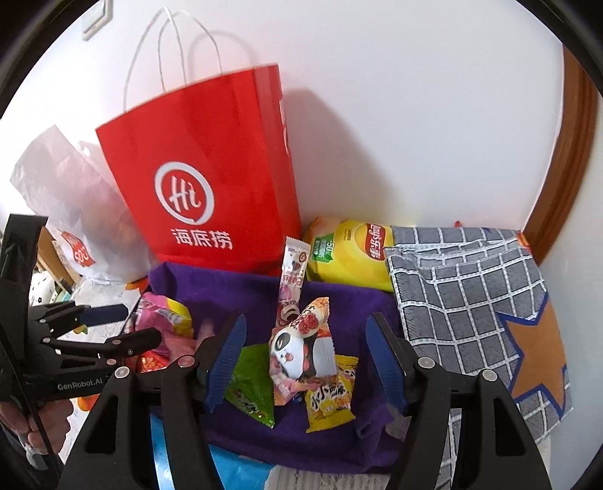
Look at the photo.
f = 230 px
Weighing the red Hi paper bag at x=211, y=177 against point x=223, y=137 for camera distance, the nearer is point x=223, y=137.
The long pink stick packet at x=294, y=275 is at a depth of 26.9 centimeters.
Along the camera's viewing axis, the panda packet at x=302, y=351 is 15.1 centimeters out.
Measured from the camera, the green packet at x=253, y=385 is 17.9 centimeters away.
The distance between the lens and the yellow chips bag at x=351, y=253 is 30.3 centimeters.
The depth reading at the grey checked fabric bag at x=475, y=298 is 24.3 centimeters.
